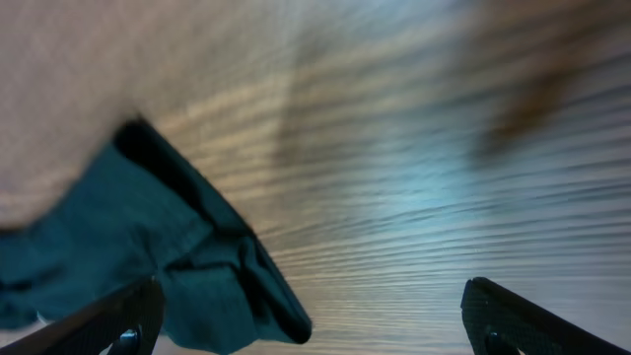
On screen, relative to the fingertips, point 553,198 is higher.
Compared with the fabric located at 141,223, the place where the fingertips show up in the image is lower.
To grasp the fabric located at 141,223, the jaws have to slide left.
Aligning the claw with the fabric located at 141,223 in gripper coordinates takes 10.9 centimetres to the left and 4.0 centimetres down.
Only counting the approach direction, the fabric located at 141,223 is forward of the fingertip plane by 9.9 centimetres.
